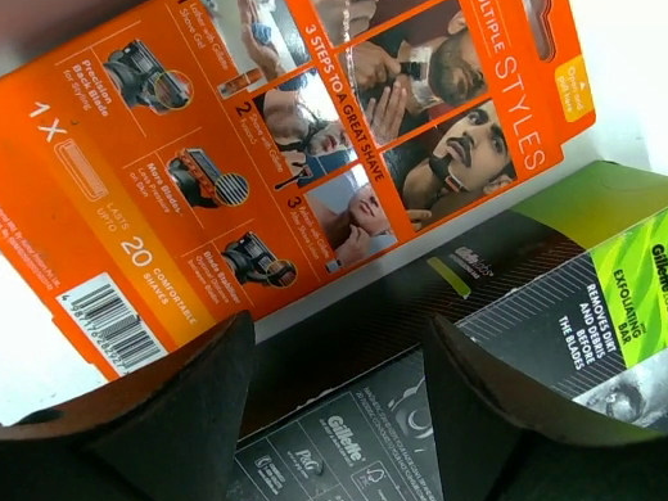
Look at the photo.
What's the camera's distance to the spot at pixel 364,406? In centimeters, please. The estimated depth of the spot at pixel 364,406 from the camera is 15.4 cm.
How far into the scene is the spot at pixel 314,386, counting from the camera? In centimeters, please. The spot at pixel 314,386 is at a depth of 15.6 cm.
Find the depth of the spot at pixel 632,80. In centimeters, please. The camera sees the spot at pixel 632,80 at a depth of 19.1 cm.
